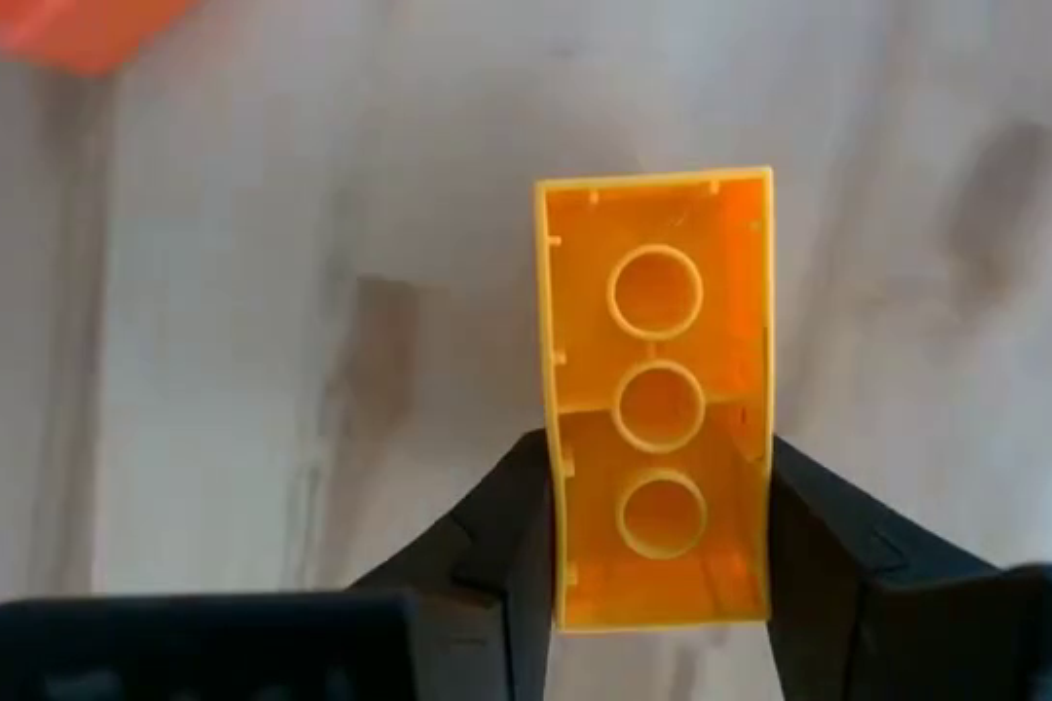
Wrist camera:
- width (the orange block at [655, 242]): 31 millimetres.
- the orange block at [655, 242] long side: 62 millimetres.
